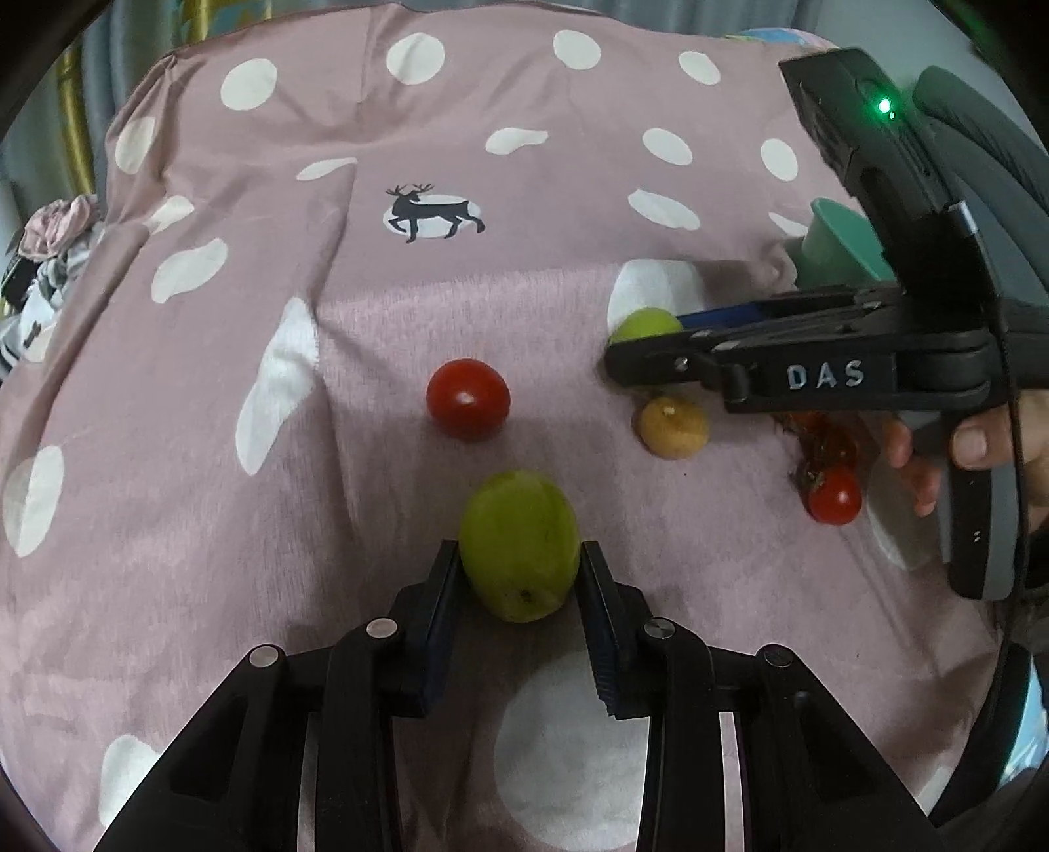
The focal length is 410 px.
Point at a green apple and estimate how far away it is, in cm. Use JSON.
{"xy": [518, 533], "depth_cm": 10.1}
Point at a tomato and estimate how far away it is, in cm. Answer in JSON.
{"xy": [467, 398], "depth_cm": 13.9}
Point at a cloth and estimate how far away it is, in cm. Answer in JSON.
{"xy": [227, 468], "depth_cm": 13.2}
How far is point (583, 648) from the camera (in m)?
0.116
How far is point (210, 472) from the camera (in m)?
0.130
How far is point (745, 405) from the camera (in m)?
0.102
